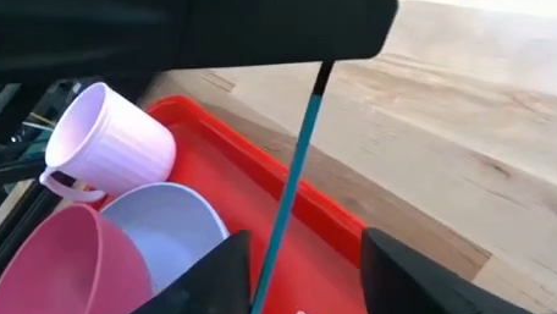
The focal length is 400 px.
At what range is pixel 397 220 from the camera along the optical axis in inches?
8.98

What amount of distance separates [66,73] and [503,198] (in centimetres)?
20.5

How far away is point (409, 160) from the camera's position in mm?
243

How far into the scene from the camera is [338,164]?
0.274 m

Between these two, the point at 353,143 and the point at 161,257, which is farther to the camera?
the point at 161,257

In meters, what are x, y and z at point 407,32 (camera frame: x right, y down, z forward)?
(0.094, -0.091, 0.296)

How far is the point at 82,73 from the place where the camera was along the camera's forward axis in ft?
0.215

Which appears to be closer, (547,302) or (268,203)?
(547,302)

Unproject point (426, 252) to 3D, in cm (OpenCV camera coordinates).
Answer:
(7.9, 5.1, 21.0)

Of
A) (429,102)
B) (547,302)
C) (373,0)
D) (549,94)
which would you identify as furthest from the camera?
(429,102)

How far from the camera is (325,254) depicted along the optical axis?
24.2cm

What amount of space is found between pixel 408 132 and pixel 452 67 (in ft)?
0.168

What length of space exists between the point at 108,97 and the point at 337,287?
0.799 feet

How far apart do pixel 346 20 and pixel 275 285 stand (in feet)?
0.694

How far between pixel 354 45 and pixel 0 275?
0.621 m

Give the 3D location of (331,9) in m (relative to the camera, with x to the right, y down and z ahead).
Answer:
(0.009, -0.025, 0.070)

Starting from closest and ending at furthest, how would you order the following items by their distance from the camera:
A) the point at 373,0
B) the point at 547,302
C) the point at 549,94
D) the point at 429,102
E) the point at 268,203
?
1. the point at 373,0
2. the point at 547,302
3. the point at 549,94
4. the point at 429,102
5. the point at 268,203

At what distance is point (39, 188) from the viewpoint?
53.7cm

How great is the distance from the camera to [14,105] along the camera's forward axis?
732mm

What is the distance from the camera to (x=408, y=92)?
0.269 m

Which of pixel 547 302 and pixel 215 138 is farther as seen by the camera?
pixel 215 138

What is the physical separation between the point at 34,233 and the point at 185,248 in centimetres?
12.3

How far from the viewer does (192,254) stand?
0.305 meters
